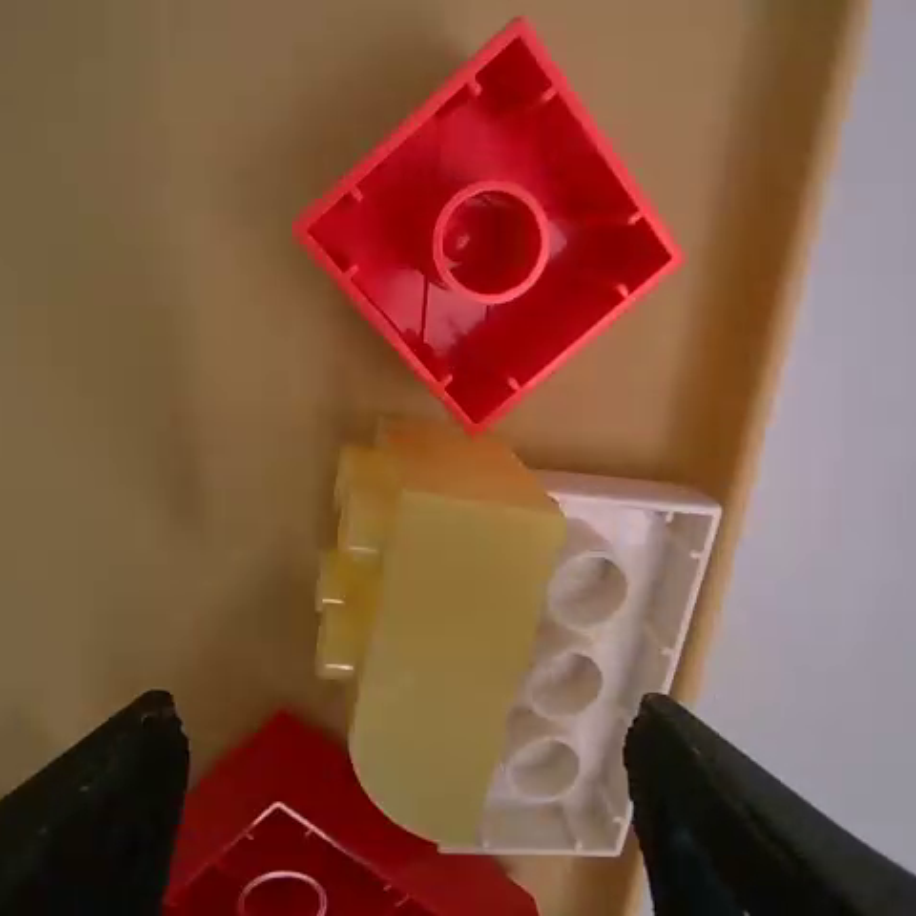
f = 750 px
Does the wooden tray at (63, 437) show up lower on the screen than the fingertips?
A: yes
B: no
B
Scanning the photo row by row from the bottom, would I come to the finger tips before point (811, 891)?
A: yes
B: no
B
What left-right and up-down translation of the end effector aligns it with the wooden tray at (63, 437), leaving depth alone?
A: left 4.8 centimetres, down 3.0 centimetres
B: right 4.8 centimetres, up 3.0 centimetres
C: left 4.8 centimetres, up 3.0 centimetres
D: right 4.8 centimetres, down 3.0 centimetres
C
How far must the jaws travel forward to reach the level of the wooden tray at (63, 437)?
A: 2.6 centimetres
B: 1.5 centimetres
A
